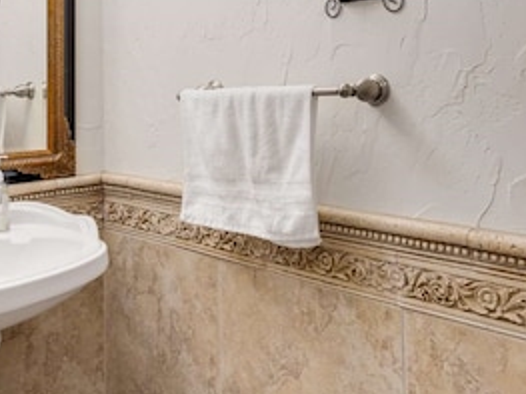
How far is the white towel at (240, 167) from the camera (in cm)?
123.0
